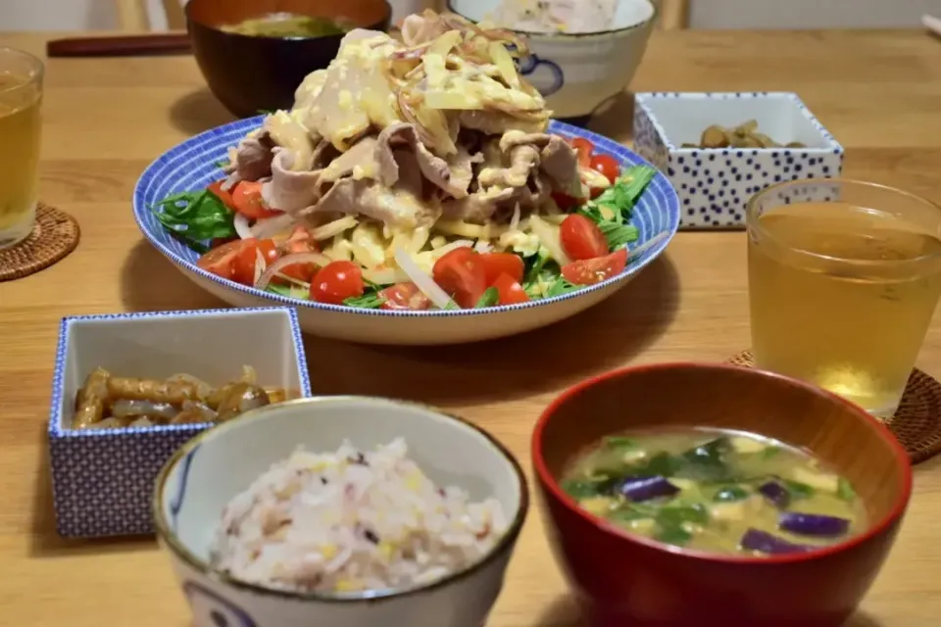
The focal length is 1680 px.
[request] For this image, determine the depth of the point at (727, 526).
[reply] 517 mm
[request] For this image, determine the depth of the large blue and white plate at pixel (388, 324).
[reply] 660 mm
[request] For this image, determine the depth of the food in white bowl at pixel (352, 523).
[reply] 495 mm
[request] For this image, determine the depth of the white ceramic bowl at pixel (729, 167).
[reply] 823 mm
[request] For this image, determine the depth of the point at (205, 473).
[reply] 519 mm
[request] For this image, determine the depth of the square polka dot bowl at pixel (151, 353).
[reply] 644 mm
